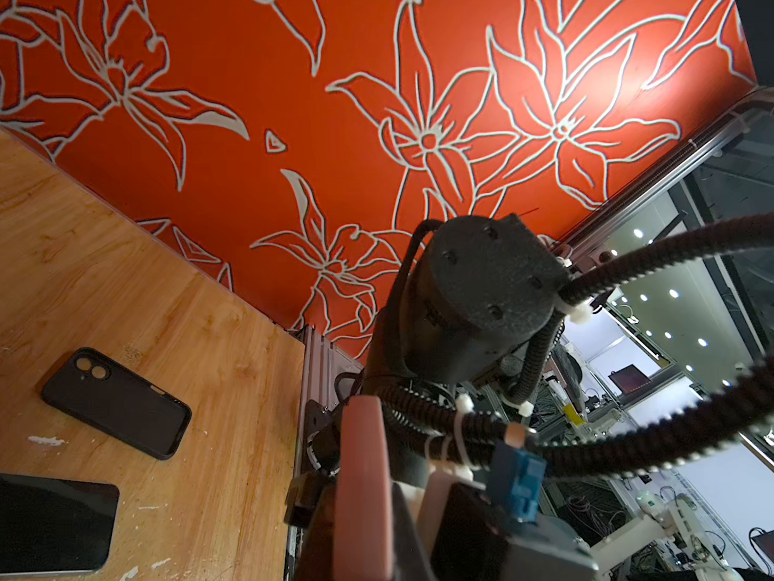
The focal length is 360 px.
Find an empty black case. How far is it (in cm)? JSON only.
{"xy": [116, 403], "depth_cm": 41.6}
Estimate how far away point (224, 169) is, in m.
0.674
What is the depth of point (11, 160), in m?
0.524
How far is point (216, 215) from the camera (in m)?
0.717
